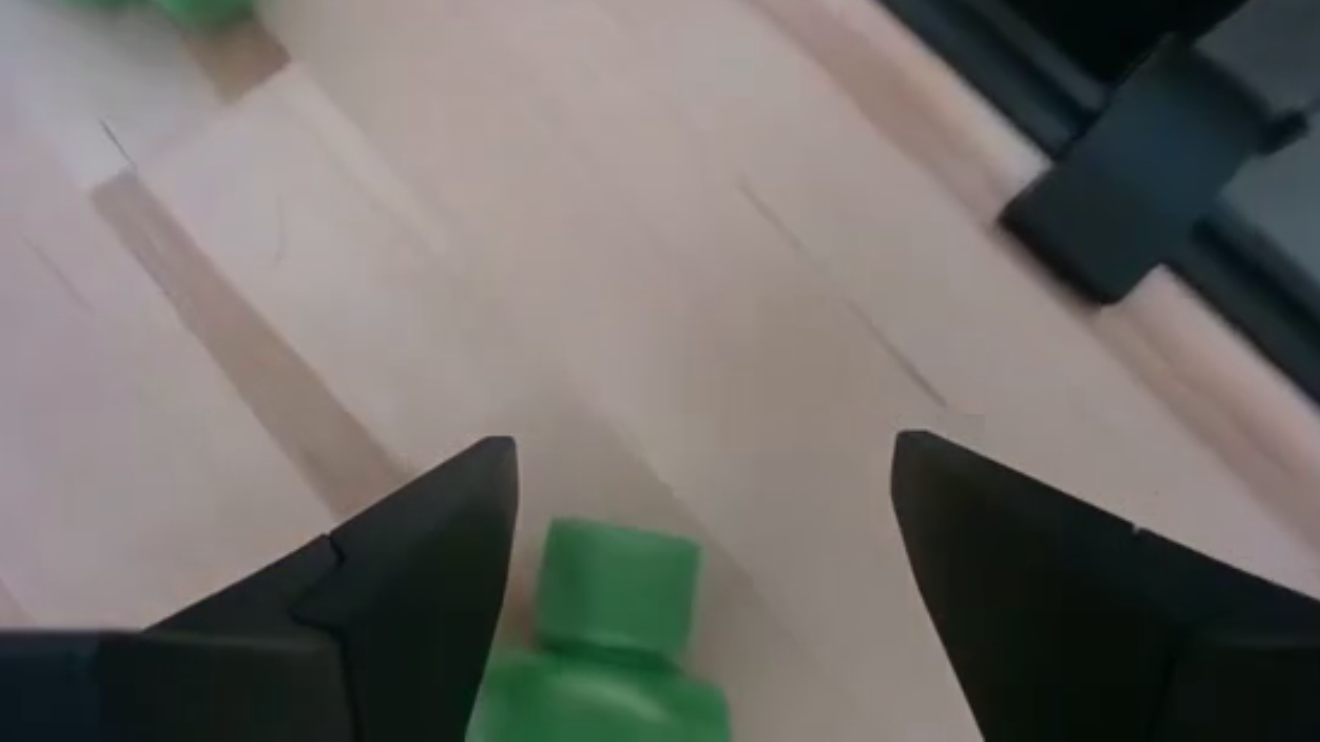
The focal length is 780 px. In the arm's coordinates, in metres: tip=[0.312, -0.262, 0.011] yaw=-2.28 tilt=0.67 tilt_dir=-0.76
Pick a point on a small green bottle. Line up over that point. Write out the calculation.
Small green bottle: at (603, 658)
Where the gripper would land: (697, 474)
Offset right in the image: about -0.016 m
Offset up in the image: about -0.028 m
Image right, in the arm's axes = (cos(yaw), sin(yaw)) = (cos(-2.28), sin(-2.28)) = (-0.651, -0.759)
Image up, in the arm's axes = (-sin(yaw), cos(yaw)) = (0.759, -0.651)
Move = offset right * image right + offset up * image up = -0.016 * (-0.651, -0.759) + (-0.028) * (0.759, -0.651) = (-0.011, 0.030) m
New position = tip + move = (0.312, -0.262) + (-0.011, 0.030) = (0.301, -0.232) m
Distance to move = sqrt((-0.011)^2 + 0.030^2) = 0.032 m
Already lined up (within 0.02 m)? 0.032 >= 0.02, so no
